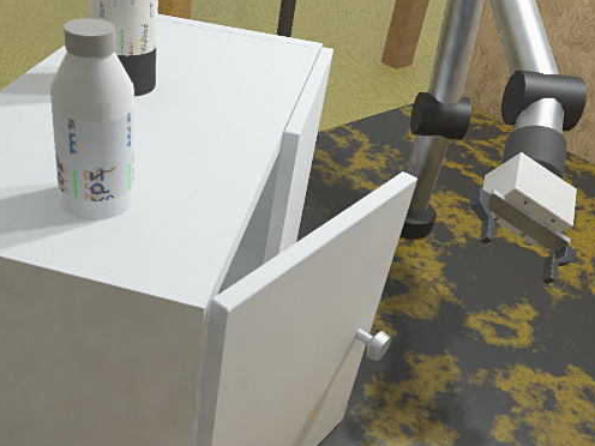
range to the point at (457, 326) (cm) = 87.0
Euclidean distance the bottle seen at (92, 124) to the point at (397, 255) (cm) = 67.0
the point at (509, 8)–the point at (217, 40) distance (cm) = 34.6
